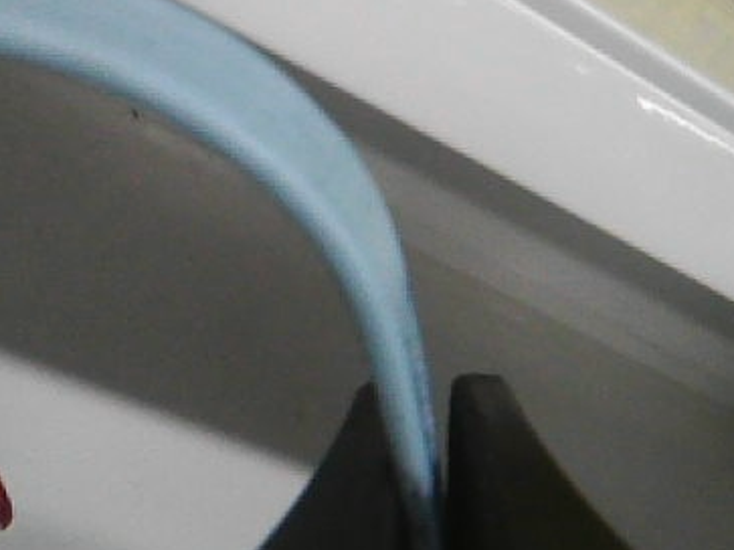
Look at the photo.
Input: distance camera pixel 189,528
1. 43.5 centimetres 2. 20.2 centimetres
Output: 1.
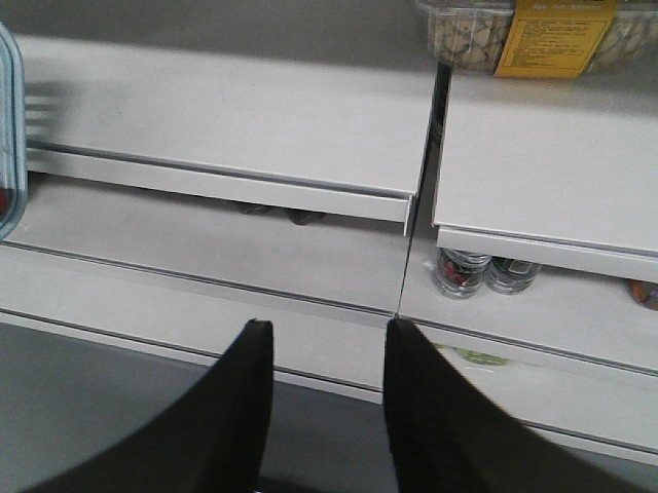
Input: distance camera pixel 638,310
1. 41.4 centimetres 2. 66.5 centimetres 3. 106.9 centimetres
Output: 2.
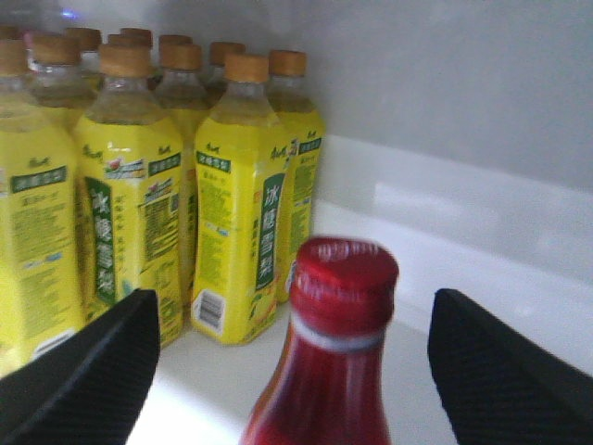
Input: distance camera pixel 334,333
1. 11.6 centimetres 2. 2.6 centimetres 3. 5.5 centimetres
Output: 1.
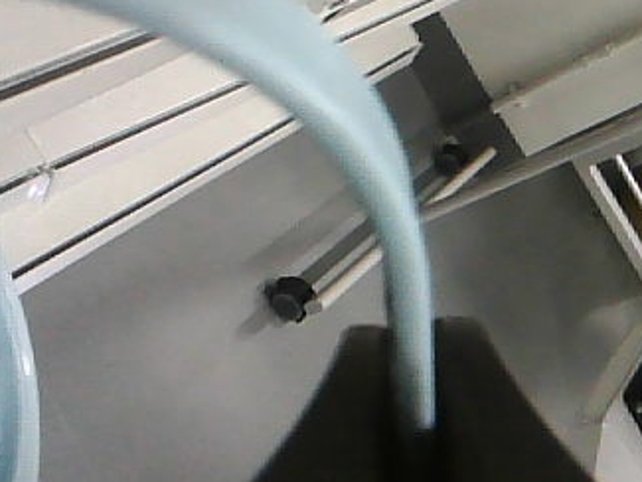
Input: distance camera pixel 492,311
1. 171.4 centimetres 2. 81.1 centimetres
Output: 1.
